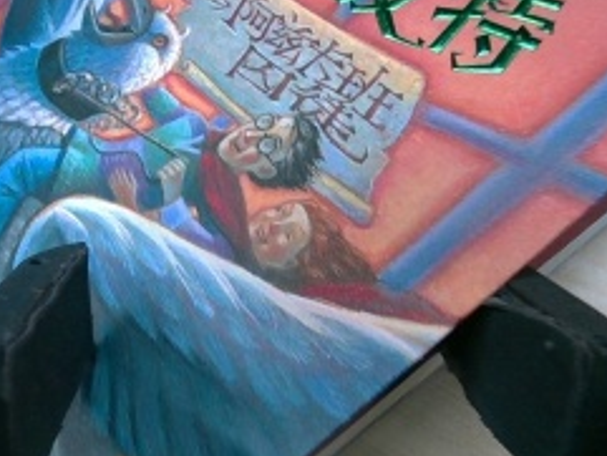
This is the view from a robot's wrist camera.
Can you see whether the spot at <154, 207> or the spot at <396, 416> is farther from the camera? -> The spot at <396, 416>.
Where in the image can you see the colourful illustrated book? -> <255, 195>
